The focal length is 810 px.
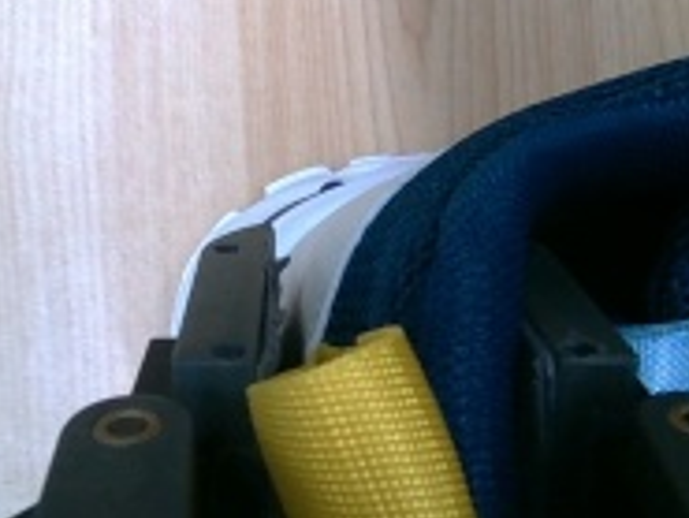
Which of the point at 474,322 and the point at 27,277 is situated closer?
the point at 474,322

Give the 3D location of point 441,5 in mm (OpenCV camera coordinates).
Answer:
(21, -56, 178)

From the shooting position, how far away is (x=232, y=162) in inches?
6.73

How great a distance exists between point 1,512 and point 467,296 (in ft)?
0.408

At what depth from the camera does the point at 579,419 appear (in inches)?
2.99

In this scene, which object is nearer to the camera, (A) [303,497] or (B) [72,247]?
(A) [303,497]

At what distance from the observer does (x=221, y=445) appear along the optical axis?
78 mm

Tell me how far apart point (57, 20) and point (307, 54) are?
54 mm

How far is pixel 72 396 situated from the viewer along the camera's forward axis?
0.540 ft

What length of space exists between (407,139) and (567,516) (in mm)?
110

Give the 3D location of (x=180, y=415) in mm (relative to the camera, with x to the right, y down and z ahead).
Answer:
(-15, 14, 72)

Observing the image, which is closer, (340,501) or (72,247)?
(340,501)

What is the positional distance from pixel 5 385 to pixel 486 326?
0.391ft

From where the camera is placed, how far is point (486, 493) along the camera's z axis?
7.8 cm

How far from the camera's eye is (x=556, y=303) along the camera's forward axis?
0.085m

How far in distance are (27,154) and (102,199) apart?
0.72 inches

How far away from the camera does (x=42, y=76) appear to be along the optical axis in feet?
0.549

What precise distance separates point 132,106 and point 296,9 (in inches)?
1.62

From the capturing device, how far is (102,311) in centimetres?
16.6

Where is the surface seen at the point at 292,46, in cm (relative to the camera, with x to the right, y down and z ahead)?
(-1.1, -4.6, 17.4)

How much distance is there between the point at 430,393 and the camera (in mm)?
78
